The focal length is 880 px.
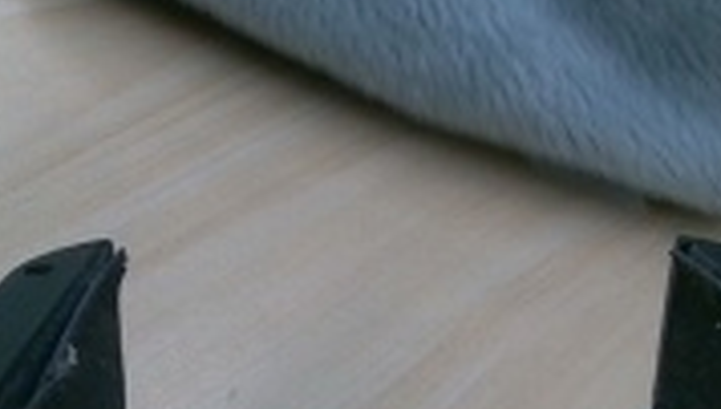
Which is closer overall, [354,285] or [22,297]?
[22,297]

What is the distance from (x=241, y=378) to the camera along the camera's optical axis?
0.502 ft

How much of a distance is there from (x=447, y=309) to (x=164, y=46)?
90mm

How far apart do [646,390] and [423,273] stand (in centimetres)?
5.1

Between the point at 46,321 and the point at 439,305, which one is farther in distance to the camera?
the point at 439,305

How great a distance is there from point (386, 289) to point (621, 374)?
52 millimetres

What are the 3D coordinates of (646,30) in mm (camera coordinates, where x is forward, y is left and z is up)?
(203, -64, 39)

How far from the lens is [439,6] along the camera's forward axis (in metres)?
0.20

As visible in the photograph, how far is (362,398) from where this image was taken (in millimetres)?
159

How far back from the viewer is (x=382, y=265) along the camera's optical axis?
0.18 m

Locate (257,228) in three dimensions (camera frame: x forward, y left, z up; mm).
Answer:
(177, 21, -5)

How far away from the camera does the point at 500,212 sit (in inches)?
8.00

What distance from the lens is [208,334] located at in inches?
6.19

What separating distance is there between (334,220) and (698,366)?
100mm

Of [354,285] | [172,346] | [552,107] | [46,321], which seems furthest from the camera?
[552,107]

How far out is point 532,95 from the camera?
201mm

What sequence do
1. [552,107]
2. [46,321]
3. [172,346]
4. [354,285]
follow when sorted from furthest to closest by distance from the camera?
1. [552,107]
2. [354,285]
3. [172,346]
4. [46,321]

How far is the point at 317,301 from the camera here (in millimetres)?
170

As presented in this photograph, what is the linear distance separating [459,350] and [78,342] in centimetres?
10.3

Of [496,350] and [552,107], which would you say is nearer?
[496,350]

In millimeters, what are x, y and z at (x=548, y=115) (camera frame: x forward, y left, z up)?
(203, -42, 20)

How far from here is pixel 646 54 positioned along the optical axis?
205 mm

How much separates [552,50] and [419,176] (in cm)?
4.1
